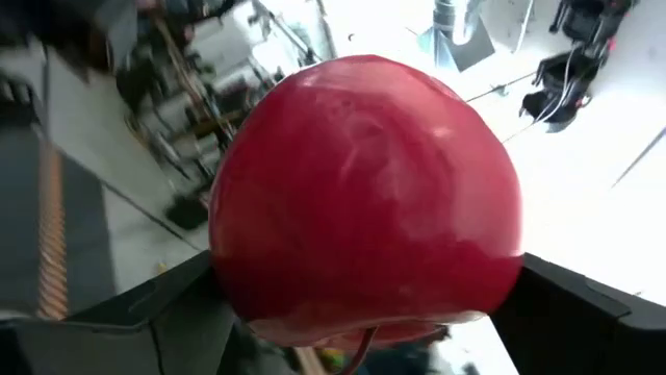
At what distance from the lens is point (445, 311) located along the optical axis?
0.074m

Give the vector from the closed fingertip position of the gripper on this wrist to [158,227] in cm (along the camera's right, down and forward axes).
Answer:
(-157.4, 33.6, 296.7)

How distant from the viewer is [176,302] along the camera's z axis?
65 mm

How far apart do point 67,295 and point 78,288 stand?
92 mm

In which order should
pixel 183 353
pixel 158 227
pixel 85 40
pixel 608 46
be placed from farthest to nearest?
pixel 158 227, pixel 608 46, pixel 85 40, pixel 183 353

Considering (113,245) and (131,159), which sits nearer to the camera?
(113,245)

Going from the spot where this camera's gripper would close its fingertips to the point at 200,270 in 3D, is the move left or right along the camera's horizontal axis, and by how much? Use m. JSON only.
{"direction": "left", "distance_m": 0.041}

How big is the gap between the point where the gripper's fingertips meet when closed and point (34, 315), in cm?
201.1

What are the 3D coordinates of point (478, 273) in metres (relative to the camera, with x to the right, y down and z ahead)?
(0.032, 0.018, 0.072)

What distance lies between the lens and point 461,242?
0.070 metres

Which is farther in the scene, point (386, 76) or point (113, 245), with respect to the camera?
point (113, 245)

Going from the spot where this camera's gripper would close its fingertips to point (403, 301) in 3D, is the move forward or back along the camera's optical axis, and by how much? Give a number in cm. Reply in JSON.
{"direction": "back", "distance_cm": 3.8}

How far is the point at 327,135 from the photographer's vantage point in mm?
70

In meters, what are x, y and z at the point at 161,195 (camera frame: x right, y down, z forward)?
(-1.725, 0.066, 3.459)

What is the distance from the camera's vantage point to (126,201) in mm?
2737

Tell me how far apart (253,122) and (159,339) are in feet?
0.158

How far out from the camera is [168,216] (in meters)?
3.385

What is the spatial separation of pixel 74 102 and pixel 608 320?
11.228ft

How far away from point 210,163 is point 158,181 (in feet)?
2.183

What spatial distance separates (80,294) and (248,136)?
226.8 centimetres

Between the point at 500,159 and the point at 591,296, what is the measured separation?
32 millimetres

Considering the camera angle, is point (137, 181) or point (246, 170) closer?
point (246, 170)

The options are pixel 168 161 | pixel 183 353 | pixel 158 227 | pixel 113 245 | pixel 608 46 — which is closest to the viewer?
pixel 183 353

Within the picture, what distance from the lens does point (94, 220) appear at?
2232 mm

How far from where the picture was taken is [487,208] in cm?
7.1

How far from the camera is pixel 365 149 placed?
0.068m

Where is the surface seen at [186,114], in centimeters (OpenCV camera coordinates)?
(-164.8, -86.2, 388.5)
